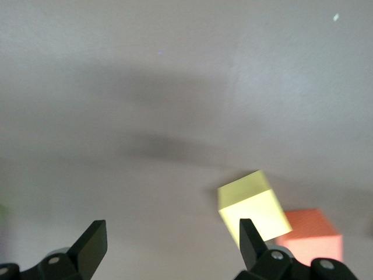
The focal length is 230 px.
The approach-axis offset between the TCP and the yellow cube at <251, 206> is 10cm.
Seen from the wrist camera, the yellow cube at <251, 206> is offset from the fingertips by 9cm right.
